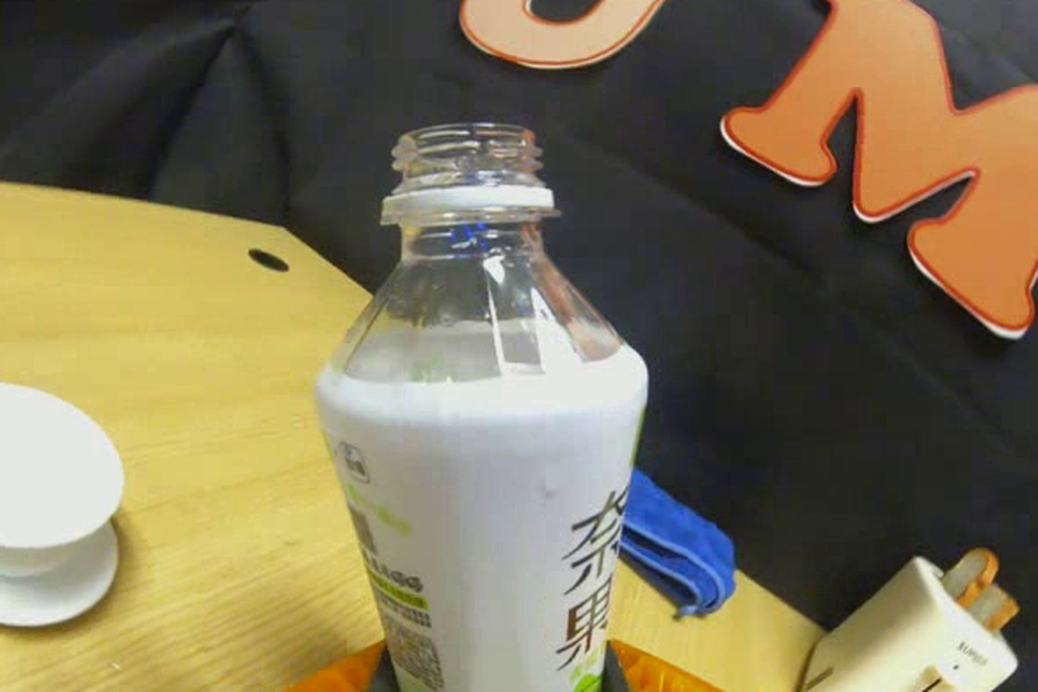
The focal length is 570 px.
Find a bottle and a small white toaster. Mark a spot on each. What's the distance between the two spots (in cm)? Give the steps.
Bottle: at (489, 493), depth ≈ 8.1 cm
Small white toaster: at (912, 653), depth ≈ 29.2 cm
Difference in the image plane ≈ 35.9 cm
Depth difference = 29.2 - 8.1 = 21.1 cm
Total distance = √(difference in the image plane² + depth difference²) = √(35.9² + 21.1²) = 41.6 cm
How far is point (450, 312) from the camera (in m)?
0.088
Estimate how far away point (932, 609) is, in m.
0.297
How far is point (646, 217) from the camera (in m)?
0.528
